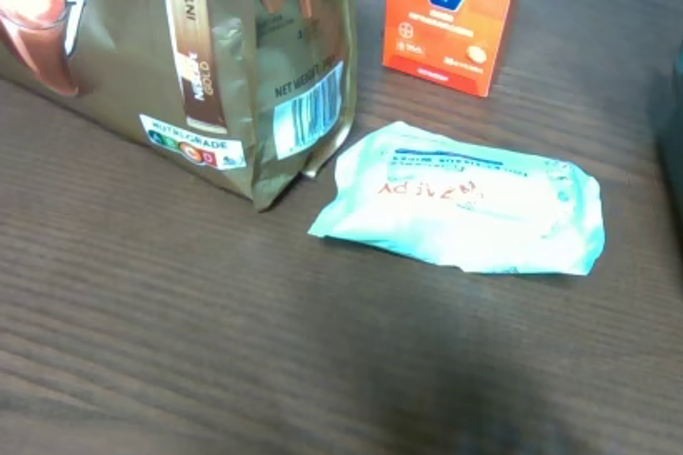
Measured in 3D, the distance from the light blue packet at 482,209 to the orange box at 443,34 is 0.129 m.
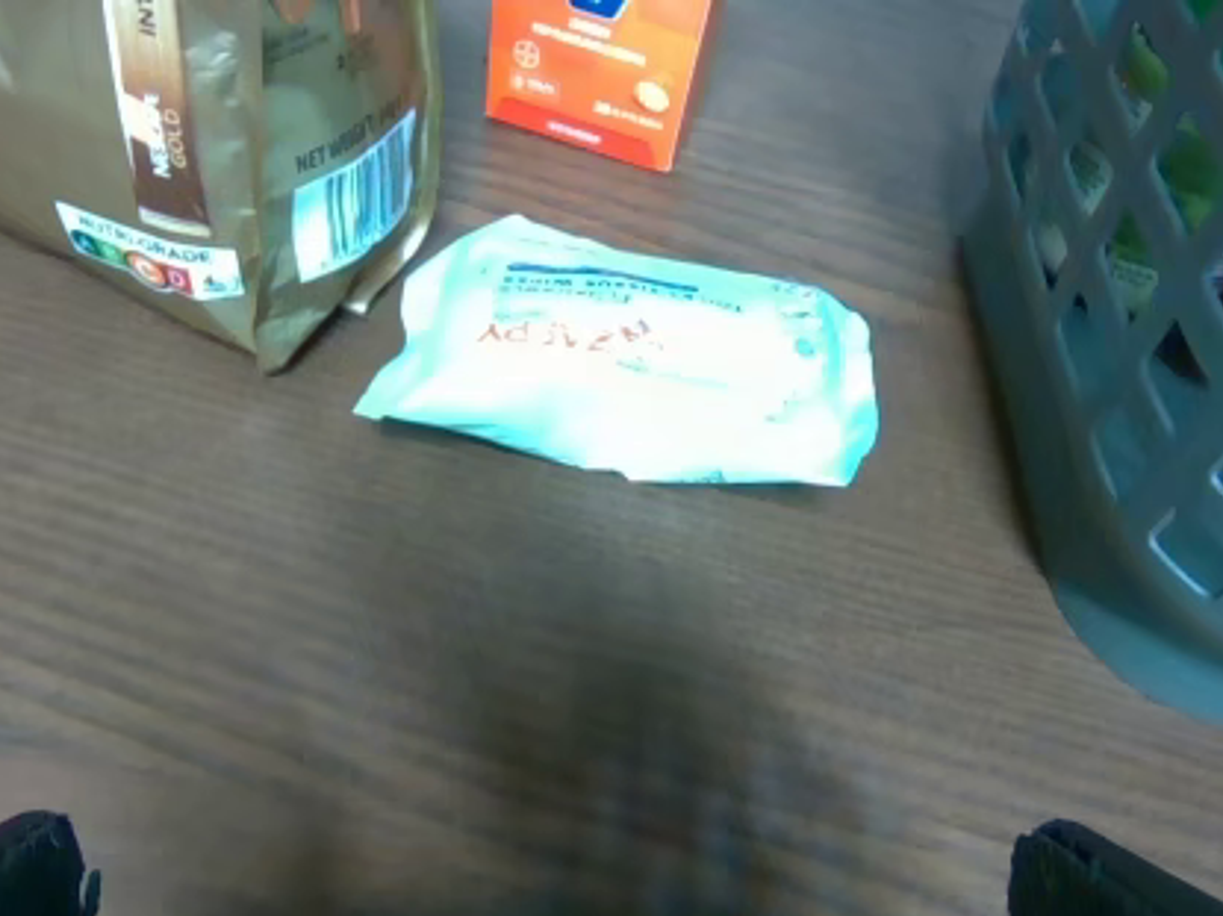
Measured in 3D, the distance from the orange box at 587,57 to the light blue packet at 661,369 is 0.130 m.
